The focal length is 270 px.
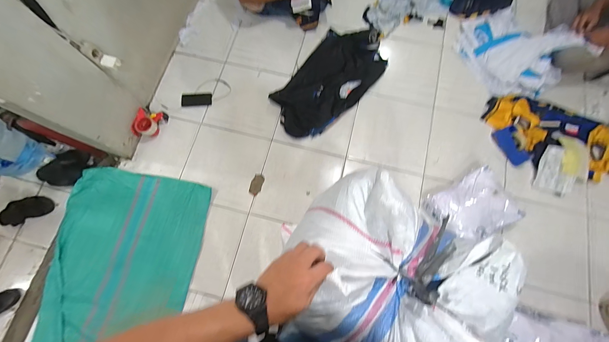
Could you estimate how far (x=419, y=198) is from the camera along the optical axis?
4.436ft

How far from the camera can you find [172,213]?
4.469 ft

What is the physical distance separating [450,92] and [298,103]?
84.5cm

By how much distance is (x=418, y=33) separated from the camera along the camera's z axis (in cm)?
162.3

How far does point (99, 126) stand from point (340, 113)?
1.141 metres

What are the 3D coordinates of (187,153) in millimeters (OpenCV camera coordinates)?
(-629, -96, 1461)

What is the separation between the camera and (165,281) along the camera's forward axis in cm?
127.1

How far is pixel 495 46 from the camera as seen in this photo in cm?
150.0

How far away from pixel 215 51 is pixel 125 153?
2.470ft

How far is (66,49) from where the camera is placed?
0.965m

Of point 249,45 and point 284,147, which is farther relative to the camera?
point 249,45

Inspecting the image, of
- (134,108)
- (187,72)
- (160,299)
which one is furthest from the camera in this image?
(187,72)

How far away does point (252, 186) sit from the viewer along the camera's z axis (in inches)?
55.01

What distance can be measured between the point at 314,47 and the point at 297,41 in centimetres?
10.9

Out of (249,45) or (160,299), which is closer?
(160,299)

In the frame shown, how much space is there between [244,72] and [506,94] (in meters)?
1.440

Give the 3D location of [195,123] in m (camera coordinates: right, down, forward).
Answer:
(-0.597, -0.259, 1.495)

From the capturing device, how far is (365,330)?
0.485 meters

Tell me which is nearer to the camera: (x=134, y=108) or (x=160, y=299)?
(x=160, y=299)

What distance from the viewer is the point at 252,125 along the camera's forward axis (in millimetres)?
1489

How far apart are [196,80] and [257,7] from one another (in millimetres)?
539

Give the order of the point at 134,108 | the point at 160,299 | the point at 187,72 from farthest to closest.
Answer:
the point at 187,72 → the point at 134,108 → the point at 160,299

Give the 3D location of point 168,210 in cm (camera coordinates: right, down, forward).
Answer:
(-68.2, 19.9, 136.4)
